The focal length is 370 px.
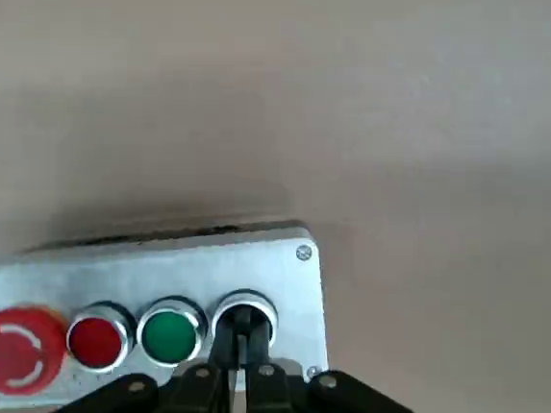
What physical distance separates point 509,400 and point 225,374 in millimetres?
225

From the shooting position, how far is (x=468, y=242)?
232 mm

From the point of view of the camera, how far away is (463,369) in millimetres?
242

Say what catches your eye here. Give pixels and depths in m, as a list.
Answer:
- large red button (20, 351): 0.153 m
- control box (189, 272): 0.167 m
- ringed button (267, 304): 0.161 m
- green button (170, 336): 0.159 m
- small red button (100, 342): 0.160 m

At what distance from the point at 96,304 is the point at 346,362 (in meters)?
0.159

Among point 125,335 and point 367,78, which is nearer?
point 125,335

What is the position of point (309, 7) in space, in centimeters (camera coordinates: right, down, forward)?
(2.0, -11.6, 21.7)

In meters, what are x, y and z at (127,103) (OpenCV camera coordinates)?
(-0.090, -0.063, 0.224)

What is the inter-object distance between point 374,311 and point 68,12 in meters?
0.262

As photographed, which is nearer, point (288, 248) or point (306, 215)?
point (288, 248)

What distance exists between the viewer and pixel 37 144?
0.745 ft

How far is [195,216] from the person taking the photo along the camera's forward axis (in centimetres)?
23.2

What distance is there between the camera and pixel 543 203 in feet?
0.752

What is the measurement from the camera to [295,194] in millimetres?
230

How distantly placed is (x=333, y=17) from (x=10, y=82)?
0.655ft

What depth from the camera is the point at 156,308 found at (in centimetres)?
16.0

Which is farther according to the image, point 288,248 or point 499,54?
point 499,54

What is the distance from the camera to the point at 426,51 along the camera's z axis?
8.63 inches
